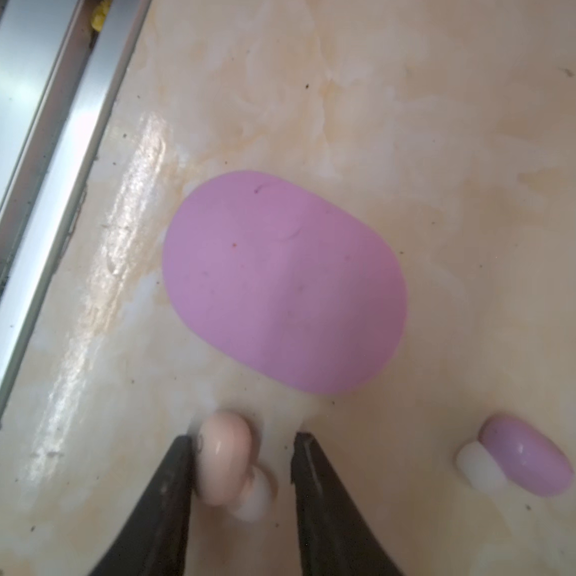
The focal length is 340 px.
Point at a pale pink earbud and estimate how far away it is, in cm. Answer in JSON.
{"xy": [233, 482], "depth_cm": 9.0}
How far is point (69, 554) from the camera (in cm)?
9.6
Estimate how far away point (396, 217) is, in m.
0.104
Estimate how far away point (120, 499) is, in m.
0.098
